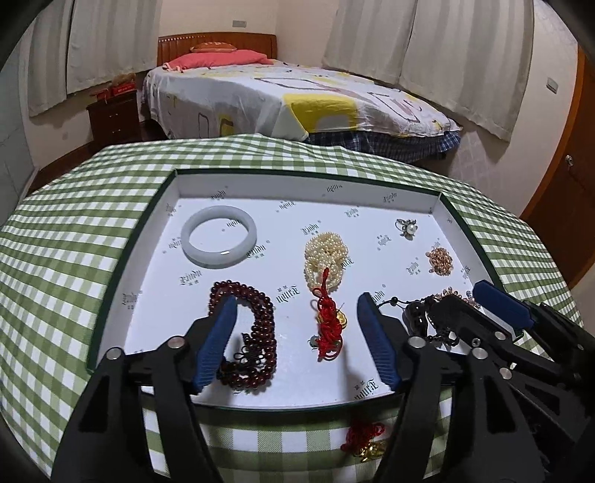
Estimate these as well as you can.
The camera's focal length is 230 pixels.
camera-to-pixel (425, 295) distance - 0.182 metres
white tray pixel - (155, 238)
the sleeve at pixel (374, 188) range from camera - sleeve not visible
